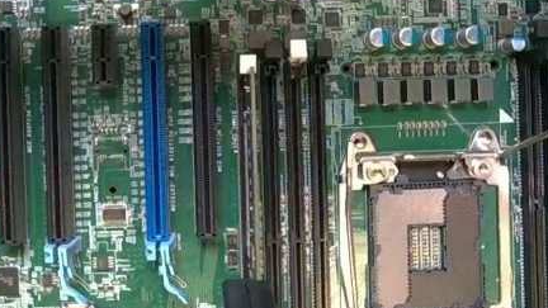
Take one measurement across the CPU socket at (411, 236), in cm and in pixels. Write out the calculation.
Physical size ≈ 7.7 cm
Opposite edges: (340, 239), (511, 233)
Size in the image = sqrt((511 - 340)^2 + (239 - 233)^2) = 171 px
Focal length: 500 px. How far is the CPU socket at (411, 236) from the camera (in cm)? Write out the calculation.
Distance from the camera = focal length * physical size / size in the image = 500 * 7.7 / 171 = 22.5 cm
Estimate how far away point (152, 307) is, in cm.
21.5
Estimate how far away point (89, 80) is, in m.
0.21
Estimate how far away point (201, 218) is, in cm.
20.7
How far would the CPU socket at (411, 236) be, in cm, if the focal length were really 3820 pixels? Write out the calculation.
Distance from the camera = focal length * physical size / size in the image = 3820 * 7.7 / 171 = 172.0 cm
